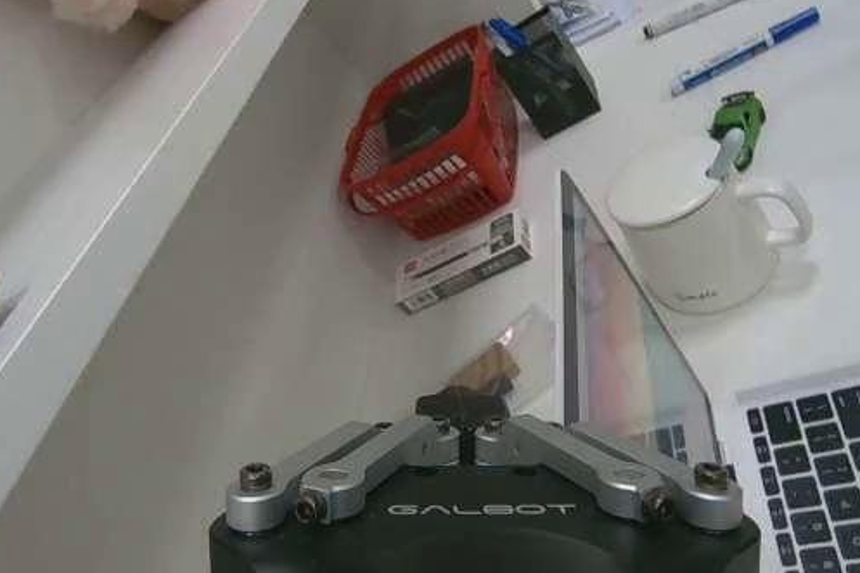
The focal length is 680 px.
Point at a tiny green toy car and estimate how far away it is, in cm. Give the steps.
Position in the image: (739, 111)
Edge pixels: (713, 120), (759, 135)
Size in the image = sqrt((759 - 713)**2 + (135 - 120)**2) = 48 px
Physical size ~ 3.9 cm
Distance = focal length * physical size / size in the image = 680 * 3.9 / 48 = 55.2 cm
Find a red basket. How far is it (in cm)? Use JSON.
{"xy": [443, 187], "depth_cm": 70.2}
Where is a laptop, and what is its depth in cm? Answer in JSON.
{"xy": [850, 457], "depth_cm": 35.4}
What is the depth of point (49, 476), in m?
0.392
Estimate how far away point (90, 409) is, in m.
0.428
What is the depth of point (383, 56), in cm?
87.5
